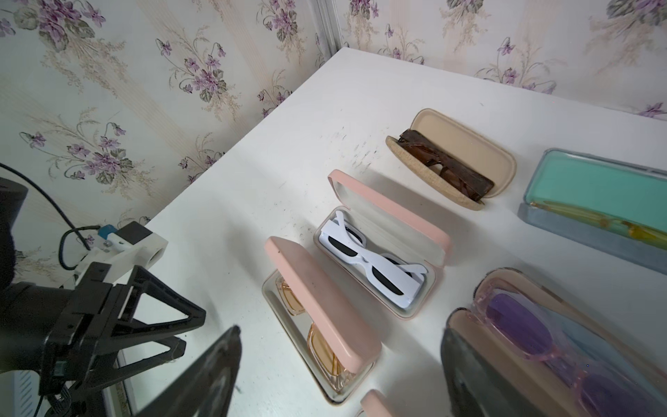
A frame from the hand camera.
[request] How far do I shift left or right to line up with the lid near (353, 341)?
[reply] 1.6 centimeters right.
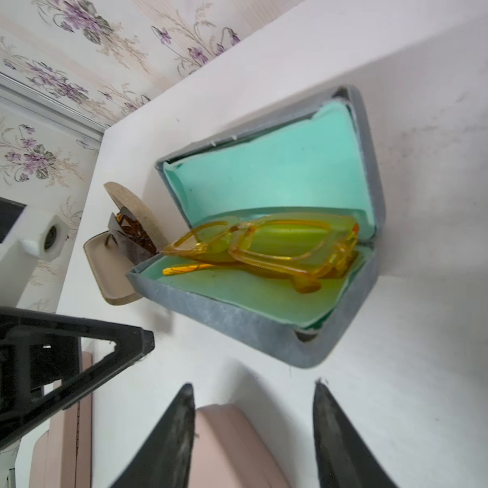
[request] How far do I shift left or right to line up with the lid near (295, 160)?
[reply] 2.4 centimeters right.
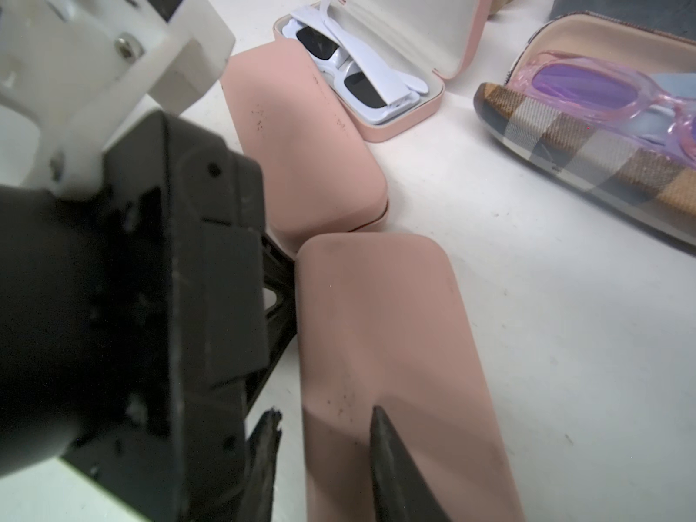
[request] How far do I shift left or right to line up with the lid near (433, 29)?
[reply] 8.2 centimeters right.
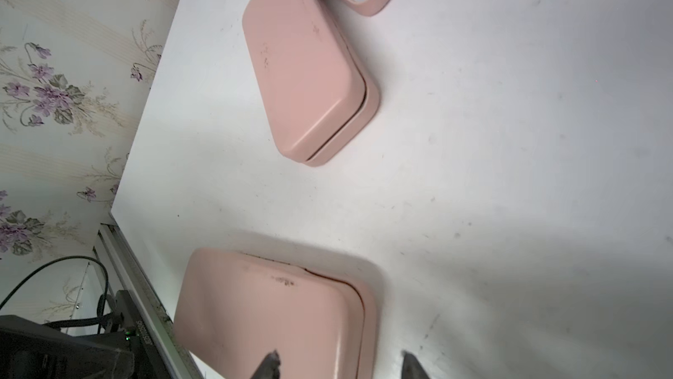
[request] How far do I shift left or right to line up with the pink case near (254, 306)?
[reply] 4.8 centimeters left.
